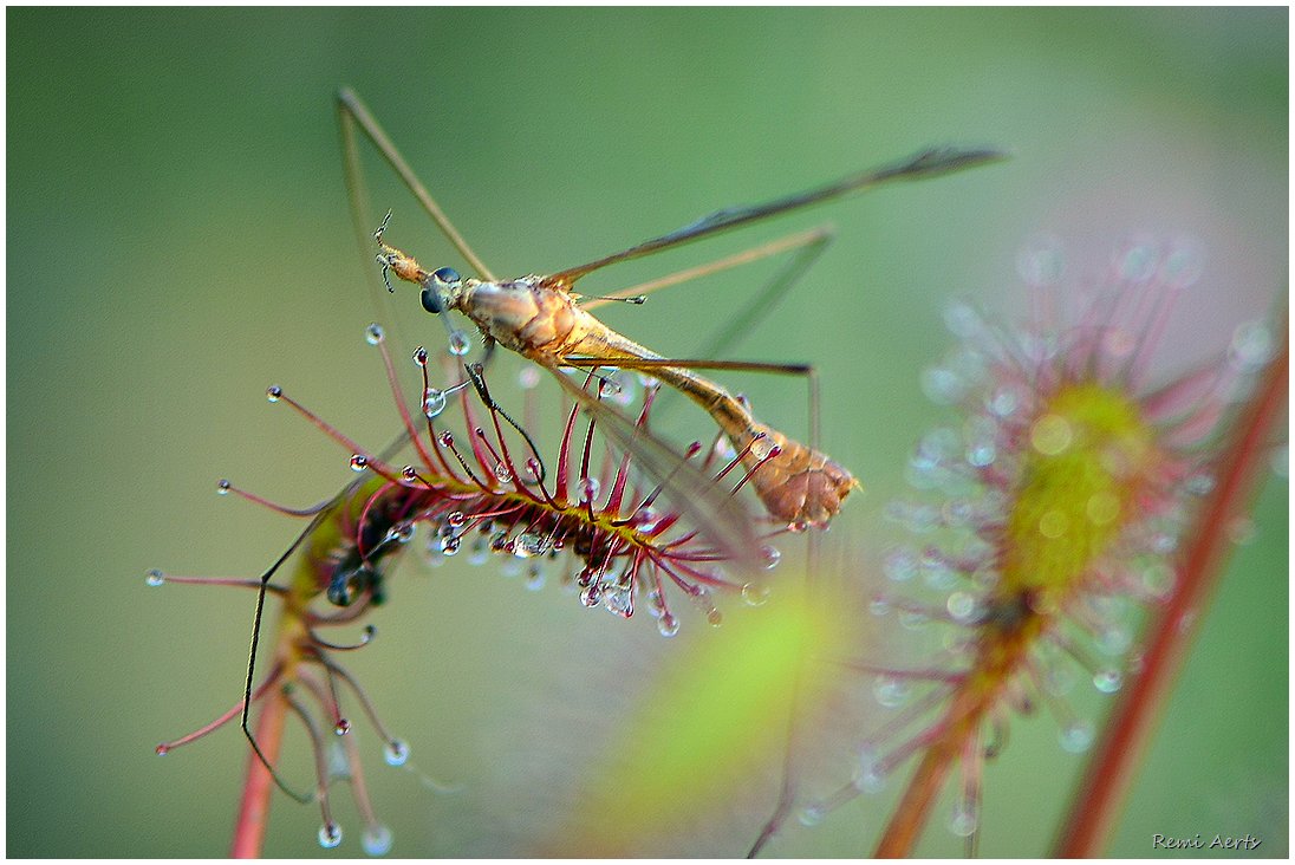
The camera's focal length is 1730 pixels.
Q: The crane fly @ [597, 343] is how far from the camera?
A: 4.3 centimetres.
